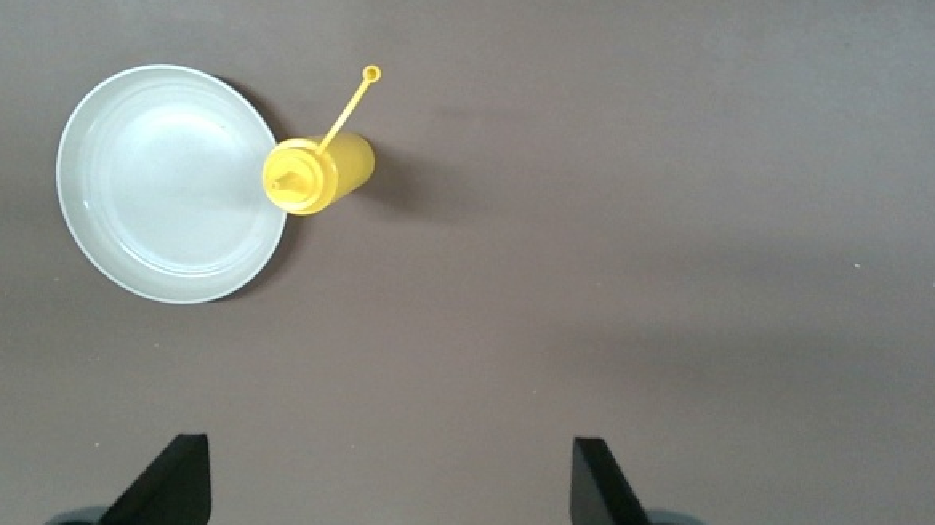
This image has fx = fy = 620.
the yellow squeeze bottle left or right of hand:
left
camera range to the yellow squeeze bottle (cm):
37
